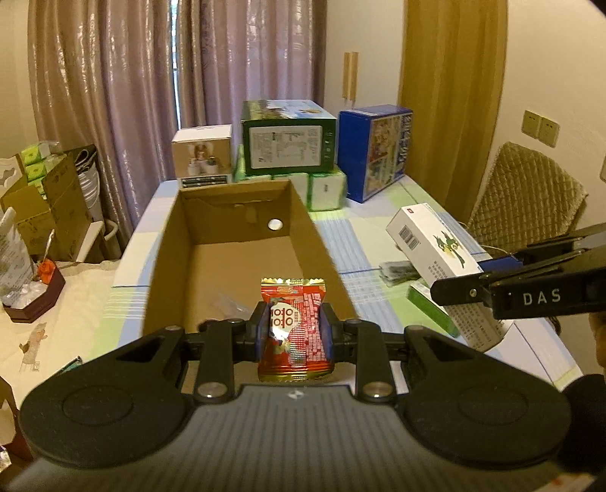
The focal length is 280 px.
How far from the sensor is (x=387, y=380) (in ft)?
0.208

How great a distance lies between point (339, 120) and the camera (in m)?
0.639

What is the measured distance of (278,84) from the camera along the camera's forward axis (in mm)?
1434

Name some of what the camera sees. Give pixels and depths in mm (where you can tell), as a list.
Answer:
- red candy packet [293,328]: 146 mm
- checked tablecloth [363,242]: 587 mm
- open cardboard box [314,234]: 394 mm
- white ointment box [428,242]: 188 mm
- green box [428,305]

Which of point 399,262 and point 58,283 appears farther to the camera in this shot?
point 58,283

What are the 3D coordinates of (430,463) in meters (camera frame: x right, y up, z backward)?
(0.025, -0.041, -0.035)

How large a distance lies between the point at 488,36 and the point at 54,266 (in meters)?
1.815

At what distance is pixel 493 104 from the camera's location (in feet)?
2.723

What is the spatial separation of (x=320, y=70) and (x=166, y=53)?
0.861 meters

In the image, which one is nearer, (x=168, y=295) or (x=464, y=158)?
(x=168, y=295)

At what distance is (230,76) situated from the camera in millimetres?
1336

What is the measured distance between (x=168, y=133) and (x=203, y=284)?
1.314m

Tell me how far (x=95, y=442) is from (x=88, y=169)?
5.265ft

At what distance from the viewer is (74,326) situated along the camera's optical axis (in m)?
0.649

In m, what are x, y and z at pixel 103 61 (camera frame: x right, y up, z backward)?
(-1.068, 1.000, -1.062)

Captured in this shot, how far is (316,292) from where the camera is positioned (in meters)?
0.162

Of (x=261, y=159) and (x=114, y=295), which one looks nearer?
(x=114, y=295)

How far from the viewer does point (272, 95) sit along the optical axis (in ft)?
4.756
